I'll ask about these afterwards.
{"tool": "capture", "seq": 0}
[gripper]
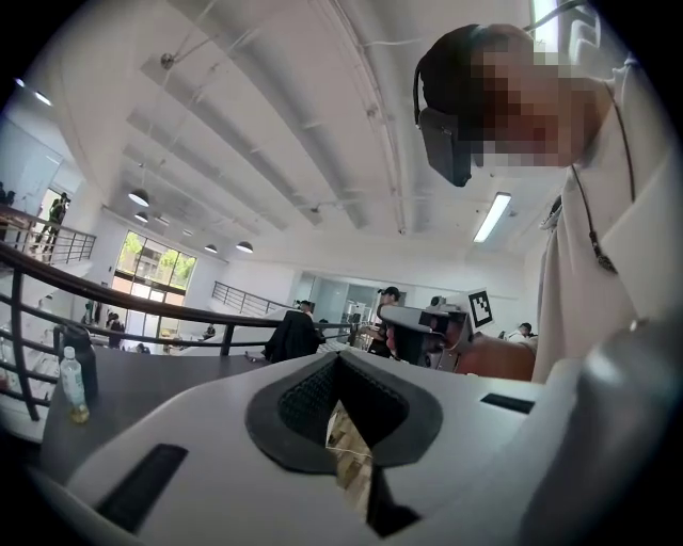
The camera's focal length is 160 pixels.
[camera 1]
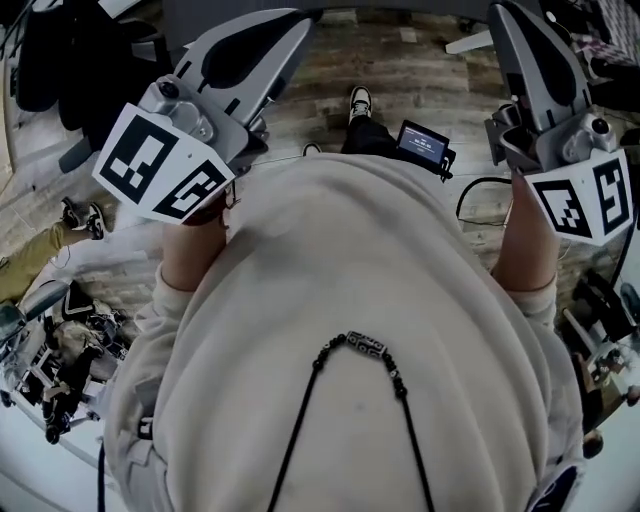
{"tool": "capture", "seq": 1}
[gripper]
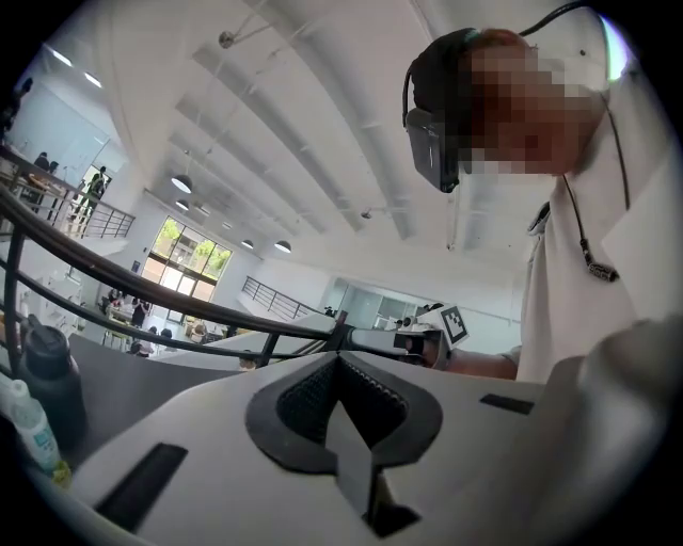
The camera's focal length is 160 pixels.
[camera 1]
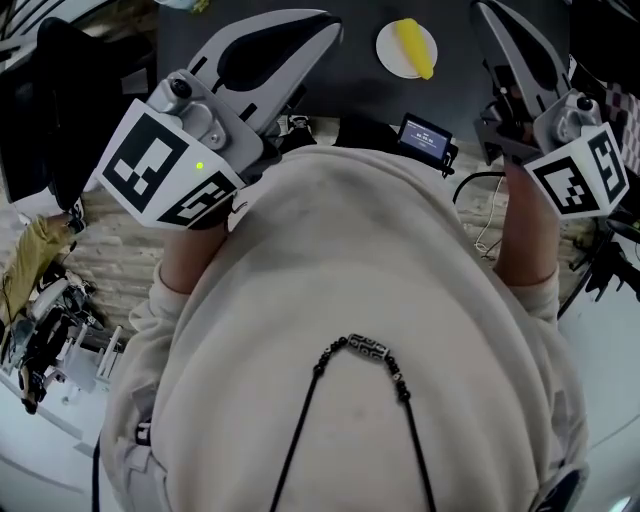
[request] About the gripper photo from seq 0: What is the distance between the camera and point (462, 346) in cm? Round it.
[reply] 21 cm.
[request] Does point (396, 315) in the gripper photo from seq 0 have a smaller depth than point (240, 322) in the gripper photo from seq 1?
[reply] Yes.
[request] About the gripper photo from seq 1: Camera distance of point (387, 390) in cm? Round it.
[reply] 7 cm.
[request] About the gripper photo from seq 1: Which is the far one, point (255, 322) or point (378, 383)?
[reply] Point (255, 322).
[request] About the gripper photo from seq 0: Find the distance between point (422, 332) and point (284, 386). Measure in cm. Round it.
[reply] 23 cm.
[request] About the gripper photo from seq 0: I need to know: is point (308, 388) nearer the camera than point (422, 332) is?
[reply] Yes.
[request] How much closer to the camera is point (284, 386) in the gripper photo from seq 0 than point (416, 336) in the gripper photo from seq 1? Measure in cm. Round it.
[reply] 16 cm.
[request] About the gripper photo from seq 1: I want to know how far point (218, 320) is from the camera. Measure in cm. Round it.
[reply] 54 cm.
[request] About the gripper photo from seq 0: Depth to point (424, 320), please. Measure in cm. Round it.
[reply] 23 cm.
